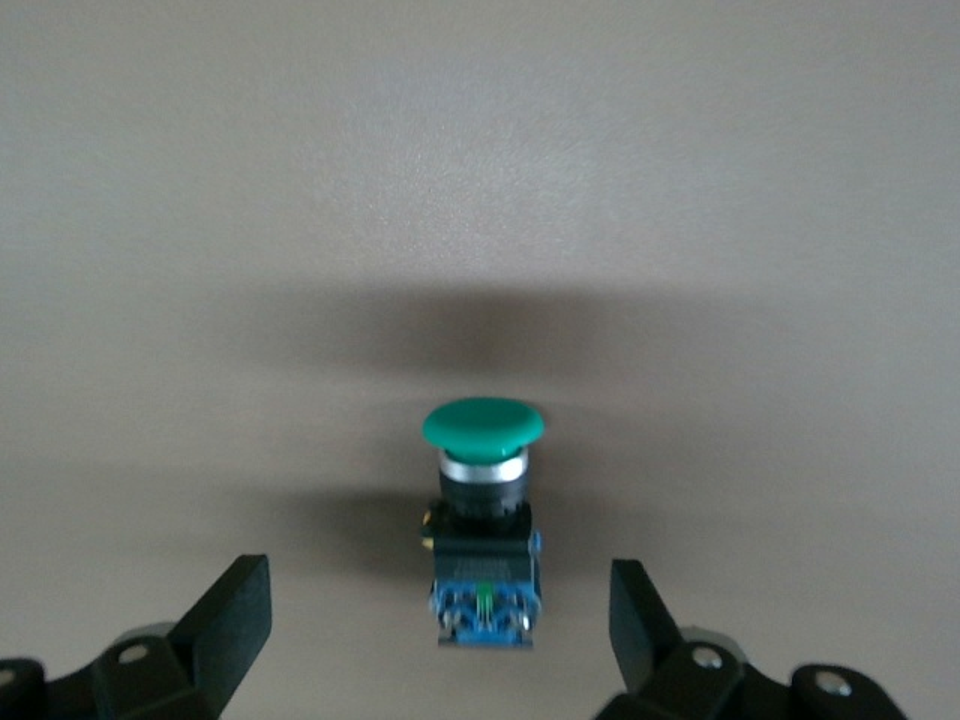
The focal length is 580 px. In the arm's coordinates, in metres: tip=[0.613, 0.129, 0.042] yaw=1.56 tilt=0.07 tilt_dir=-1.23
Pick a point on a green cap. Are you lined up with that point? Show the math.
Green cap: at (482, 431)
Where the gripper would land: (452, 543)
Error right in the image ≈ 0.011 m
Error up in the image ≈ 0.036 m
Image right, in the arm's axes = (cos(yaw), sin(yaw)) = (cos(1.56), sin(1.56)) = (0.011, 1.000)
Image up, in the arm's axes = (-sin(yaw), cos(yaw)) = (-1.000, 0.011)
Move = error right * image right + error up * image up = 0.011 * (0.011, 1.000) + 0.036 * (-1.000, 0.011) = (-0.036, 0.011) m
New position = tip + move = (0.613, 0.129) + (-0.036, 0.011) = (0.577, 0.140) m
Length of the move = sqrt((-0.036)^2 + 0.011^2) = 0.038 m
Lined up (within 0.02 m)? 0.038 >= 0.02, so no
